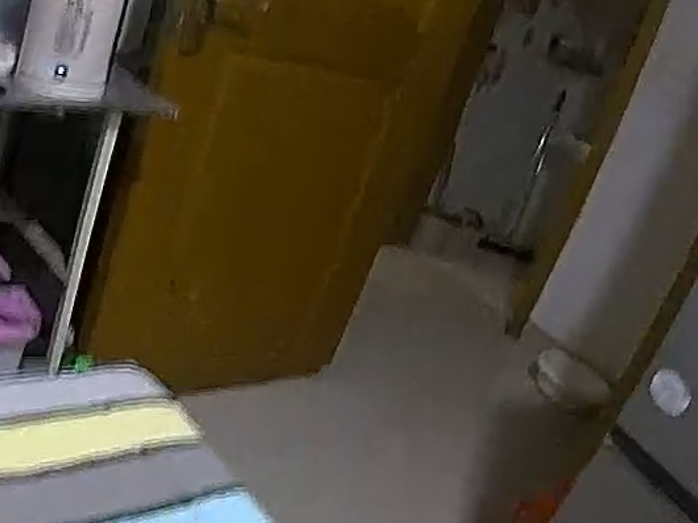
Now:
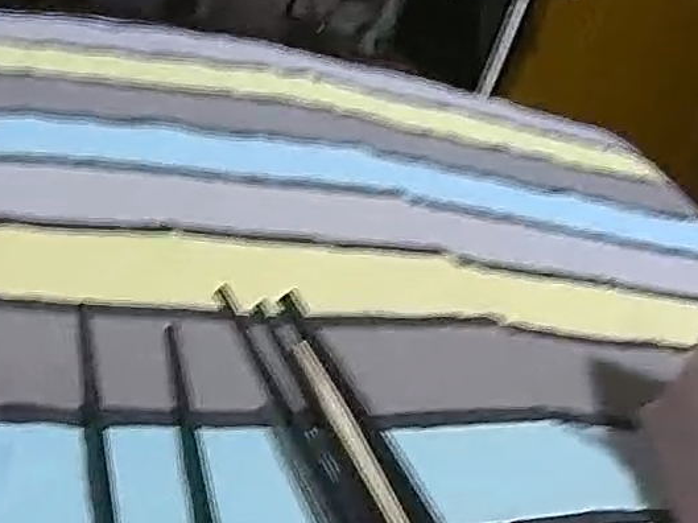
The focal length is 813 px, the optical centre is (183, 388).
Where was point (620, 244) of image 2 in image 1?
out of view
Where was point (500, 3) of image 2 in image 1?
[94, 134]
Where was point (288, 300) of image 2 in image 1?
out of view
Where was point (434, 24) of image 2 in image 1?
[39, 158]
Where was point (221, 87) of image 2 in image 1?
out of view
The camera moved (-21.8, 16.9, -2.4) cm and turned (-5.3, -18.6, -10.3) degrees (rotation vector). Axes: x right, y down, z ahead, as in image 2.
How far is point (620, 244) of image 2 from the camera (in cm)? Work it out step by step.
Match in image 1: out of view, so can't triangulate
Depth ≈ 45.2 cm
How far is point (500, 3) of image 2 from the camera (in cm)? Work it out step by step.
Match in image 1: (94, 134)
Lens distortion: too large to triangulate
Depth ≈ 126.3 cm
